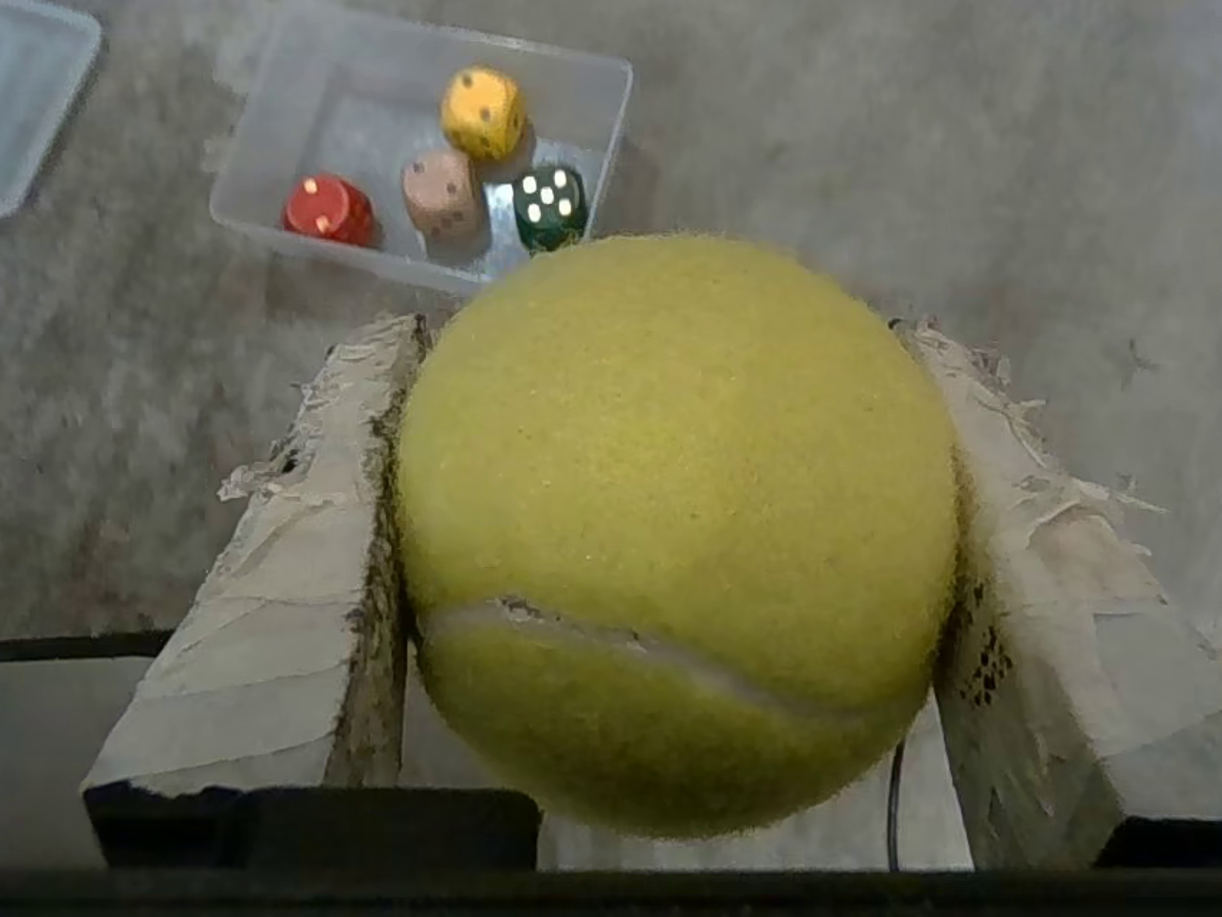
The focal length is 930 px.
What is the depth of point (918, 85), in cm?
69.3
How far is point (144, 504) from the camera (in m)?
0.684
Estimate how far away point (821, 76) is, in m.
0.702
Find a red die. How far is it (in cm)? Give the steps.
Position in the image: (329, 208)
Opposite edges: (287, 200), (372, 215)
Span in the image = √((372 − 287)² + (215 − 200)²) = 86 px
Real span ≈ 6.0 cm
Depth = focal length × real span ÷ span in the image = 930 × 6.0 ÷ 86 = 64.9 cm
